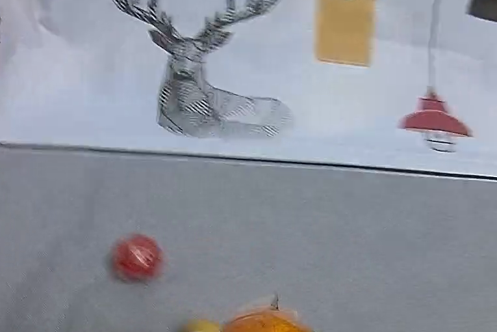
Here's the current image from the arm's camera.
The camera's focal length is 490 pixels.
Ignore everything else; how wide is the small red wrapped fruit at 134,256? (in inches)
about 1.4 in
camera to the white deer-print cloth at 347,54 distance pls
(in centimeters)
about 46.1 cm
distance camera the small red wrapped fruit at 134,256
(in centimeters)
about 30.2 cm
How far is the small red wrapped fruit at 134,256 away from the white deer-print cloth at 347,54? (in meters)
about 0.300 m
